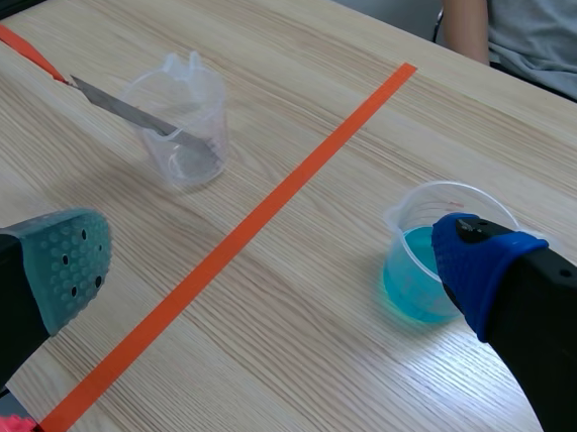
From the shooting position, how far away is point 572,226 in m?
0.37

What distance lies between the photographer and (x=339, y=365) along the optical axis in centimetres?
31.1

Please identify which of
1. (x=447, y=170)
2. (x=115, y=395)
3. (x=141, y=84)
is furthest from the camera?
(x=447, y=170)

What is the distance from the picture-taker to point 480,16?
700 millimetres

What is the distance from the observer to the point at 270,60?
518 millimetres

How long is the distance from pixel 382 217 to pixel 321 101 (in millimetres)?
173

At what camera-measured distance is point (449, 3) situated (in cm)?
73.1

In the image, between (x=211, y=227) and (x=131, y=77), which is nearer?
(x=211, y=227)

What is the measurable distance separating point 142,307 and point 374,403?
204 mm

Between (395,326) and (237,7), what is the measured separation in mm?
505

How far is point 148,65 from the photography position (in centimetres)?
51.6

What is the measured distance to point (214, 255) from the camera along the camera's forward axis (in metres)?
0.37

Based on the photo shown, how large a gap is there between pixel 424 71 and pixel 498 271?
0.48 metres

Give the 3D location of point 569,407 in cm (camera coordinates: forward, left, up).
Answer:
(6.8, -5.1, -3.5)

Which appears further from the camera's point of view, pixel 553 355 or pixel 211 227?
pixel 211 227

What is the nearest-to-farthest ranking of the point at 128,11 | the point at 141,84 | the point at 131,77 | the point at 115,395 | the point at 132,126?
the point at 115,395 → the point at 132,126 → the point at 141,84 → the point at 131,77 → the point at 128,11

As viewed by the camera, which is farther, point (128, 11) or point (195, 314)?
point (128, 11)

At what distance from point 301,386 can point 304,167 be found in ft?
0.71

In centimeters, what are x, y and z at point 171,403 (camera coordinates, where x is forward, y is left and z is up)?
(30.0, 8.8, -14.1)

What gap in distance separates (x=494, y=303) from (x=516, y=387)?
27.0cm

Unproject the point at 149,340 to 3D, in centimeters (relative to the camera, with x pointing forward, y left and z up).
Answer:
(32.5, 11.3, -10.1)

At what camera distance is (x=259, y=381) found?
307mm

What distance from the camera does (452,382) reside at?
300 mm
